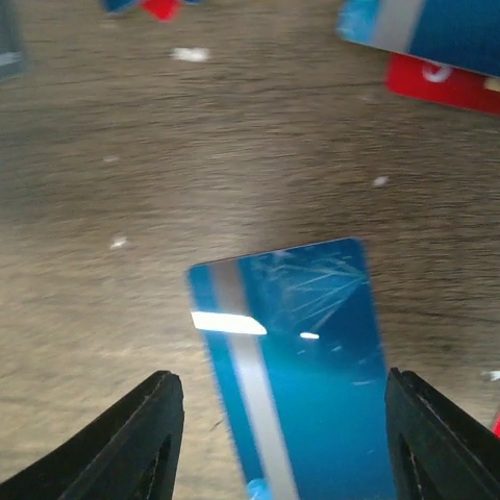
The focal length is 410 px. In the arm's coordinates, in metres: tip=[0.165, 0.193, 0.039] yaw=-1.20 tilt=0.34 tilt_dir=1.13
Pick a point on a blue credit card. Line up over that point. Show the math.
Blue credit card: pixel (284, 318)
Going straight down, the gripper lands at: (305, 347)
Gap right in the image ≈ -0.006 m
Gap up in the image ≈ 0.009 m
Image right, in the arm's axes = (cos(yaw), sin(yaw)) = (cos(-1.20), sin(-1.20)) = (0.362, -0.932)
Image up, in the arm's axes = (-sin(yaw), cos(yaw)) = (0.932, 0.362)
Move = gap right × image right + gap up × image up = -0.006 × (0.362, -0.932) + 0.009 × (0.932, 0.362) = (0.006, 0.009) m
Target = tip + move = (0.165, 0.193) + (0.006, 0.009) = (0.171, 0.202) m
Distance to move = √(0.006² + 0.009²) = 0.011 m
Lined up before the move (within 0.02 m)? 0.011 < 0.02, so yes
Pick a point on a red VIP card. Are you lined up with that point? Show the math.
Red VIP card: pixel (419, 78)
Going straight down, the gripper lands at: (305, 347)
Gap right in the image ≈ 0.028 m
Gap up in the image ≈ 0.074 m
Image right, in the arm's axes = (cos(yaw), sin(yaw)) = (cos(-1.20), sin(-1.20)) = (0.362, -0.932)
Image up, in the arm's axes = (-sin(yaw), cos(yaw)) = (0.932, 0.362)
Move = gap right × image right + gap up × image up = 0.028 × (0.362, -0.932) + 0.074 × (0.932, 0.362) = (0.079, 0.001) m
Target = tip + move = (0.165, 0.193) + (0.079, 0.001) = (0.244, 0.194) m
Distance to move = √(0.079² + 0.001²) = 0.079 m
Lined up (within 0.02 m)? 0.079 ≥ 0.02, so no
